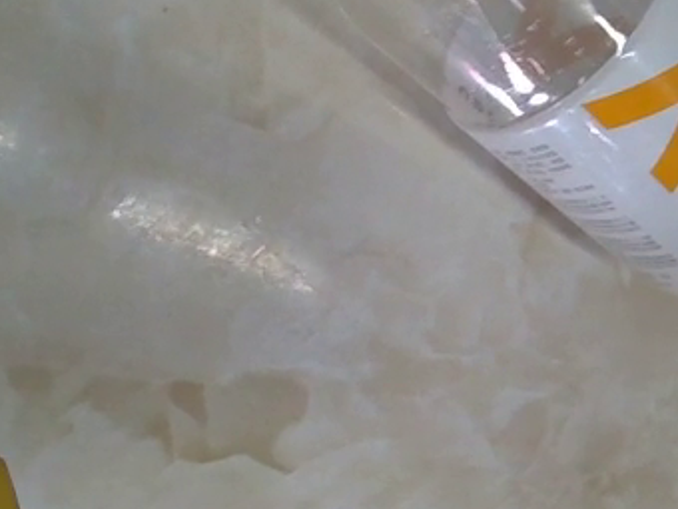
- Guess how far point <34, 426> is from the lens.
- Point <34, 426> sits about 18.1 centimeters away.
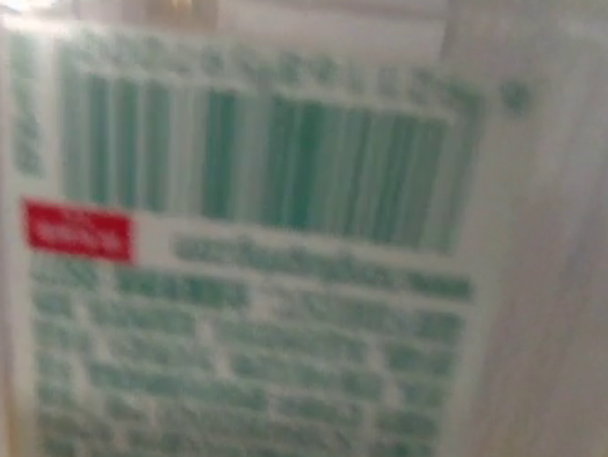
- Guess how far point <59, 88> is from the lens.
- Point <59, 88> sits about 5.2 centimeters away.
